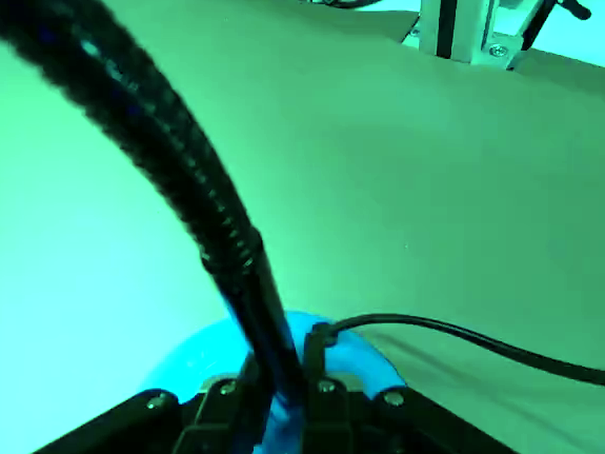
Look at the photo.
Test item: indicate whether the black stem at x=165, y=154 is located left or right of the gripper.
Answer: That's left.
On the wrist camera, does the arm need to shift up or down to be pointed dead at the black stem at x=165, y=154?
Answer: Up from the camera's view.
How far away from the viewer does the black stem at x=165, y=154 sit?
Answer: The black stem at x=165, y=154 sits about 0.055 m away.
